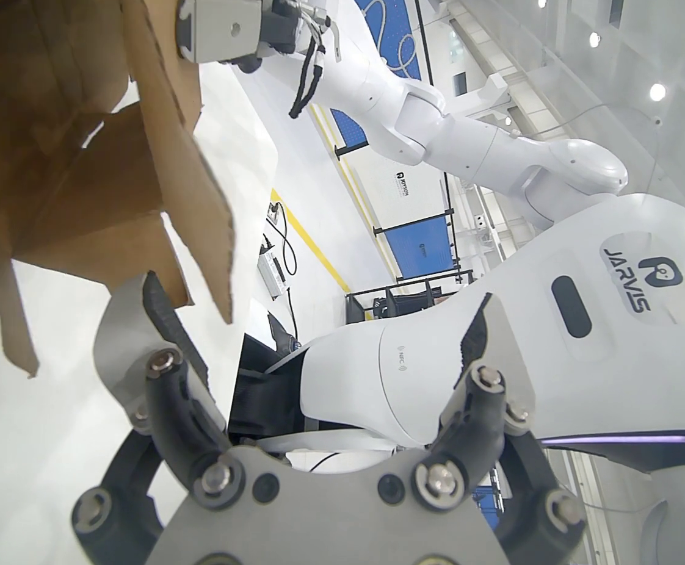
For this image, determine the depth of pixel [473, 79]. 4747 mm.
Say the depth of pixel [414, 324]. 476 mm.
Depth-wise, pixel [375, 290] or pixel [71, 534]: which comes first? Pixel [71, 534].
Checking: how far is pixel [110, 346] from my camera right now? 78 mm.
